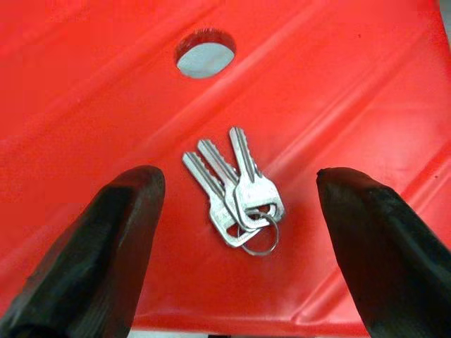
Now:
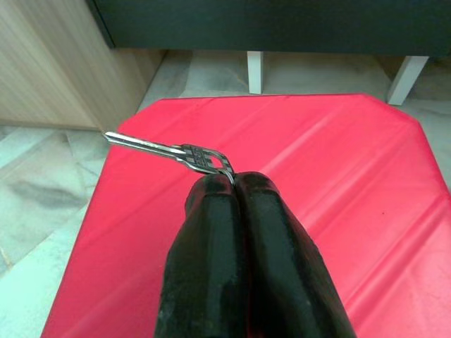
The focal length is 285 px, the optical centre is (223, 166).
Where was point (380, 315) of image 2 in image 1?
[362, 154]
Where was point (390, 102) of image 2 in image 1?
out of view
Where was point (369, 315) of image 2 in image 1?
[348, 154]
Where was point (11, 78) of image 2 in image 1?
out of view
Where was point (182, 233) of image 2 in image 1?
on the gripper
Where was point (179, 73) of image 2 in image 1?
out of view
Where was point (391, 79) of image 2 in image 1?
out of view
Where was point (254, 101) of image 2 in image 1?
out of view
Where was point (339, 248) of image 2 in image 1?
[316, 84]
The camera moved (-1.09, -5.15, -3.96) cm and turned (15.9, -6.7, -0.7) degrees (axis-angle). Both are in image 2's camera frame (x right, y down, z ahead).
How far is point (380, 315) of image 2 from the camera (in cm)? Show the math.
In image 1: (362, 154)
Lens distortion: small
Corrected for the turn = (362, 154) rotated by (-15.9, 6.7, 0.7) degrees = (411, 239)
Parallax in y = 239 - 315 = -76 px
Pixels from centre = 239 - 166 = 73 px
Depth = (focal length * move down - pixels from centre * move ahead) / parallax = (285 * (-5.15) - 73 * (-3.96)) / (-76) = (-1467.75 - (-289.08)) / (-76) = -1178.67 / (-76) = 15.5 cm
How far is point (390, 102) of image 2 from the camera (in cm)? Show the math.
In image 1: out of view, so can't triangulate
Depth by eye: about 80.7 cm
